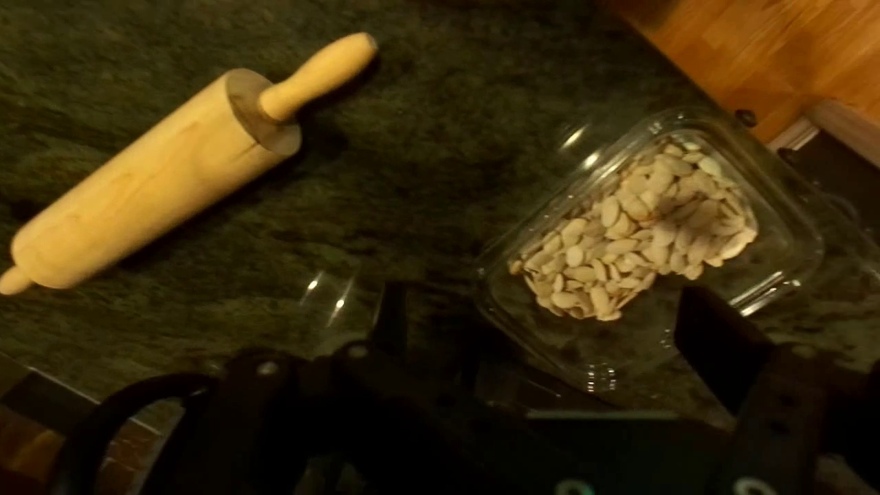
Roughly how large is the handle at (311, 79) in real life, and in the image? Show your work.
Physical span ~ 8.3 cm
Endpoints: (264, 111), (373, 39)
Span in the image = sqrt((373 - 264)**2 + (111 - 39)**2) = 131 px
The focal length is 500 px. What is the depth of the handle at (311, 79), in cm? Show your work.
Depth = focal length * physical span / span in the image = 500 * 8.3 / 131 = 31.7 cm
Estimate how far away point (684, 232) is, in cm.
32.2
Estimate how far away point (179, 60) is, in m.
0.35
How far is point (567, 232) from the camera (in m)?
0.34
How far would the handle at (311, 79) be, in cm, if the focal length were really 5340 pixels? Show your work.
Depth = focal length * physical span / span in the image = 5340 * 8.3 / 131 = 338.3 cm
